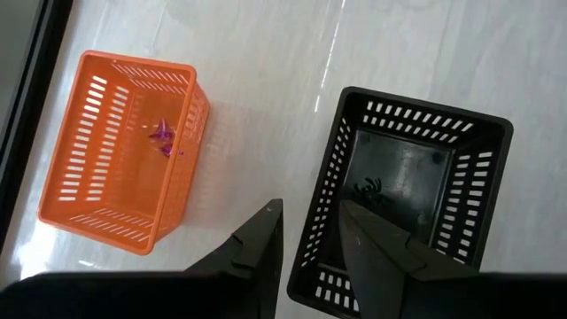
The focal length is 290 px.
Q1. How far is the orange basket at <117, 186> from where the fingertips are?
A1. 10.1 inches.

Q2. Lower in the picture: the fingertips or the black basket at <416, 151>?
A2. The fingertips.

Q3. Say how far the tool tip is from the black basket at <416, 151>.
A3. 6.6 inches.

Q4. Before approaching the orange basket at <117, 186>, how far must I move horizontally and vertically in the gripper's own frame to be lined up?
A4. 7.2 inches to the left; 2.6 inches down.

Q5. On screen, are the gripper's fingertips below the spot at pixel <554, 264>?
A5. No.

